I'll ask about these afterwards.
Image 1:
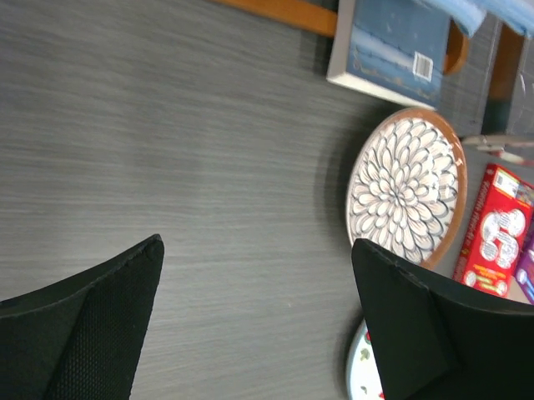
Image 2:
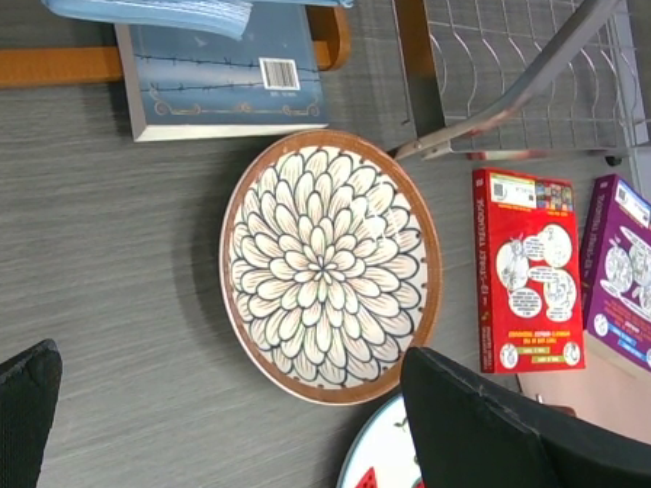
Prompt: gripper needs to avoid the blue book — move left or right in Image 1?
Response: left

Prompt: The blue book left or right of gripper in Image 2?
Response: left

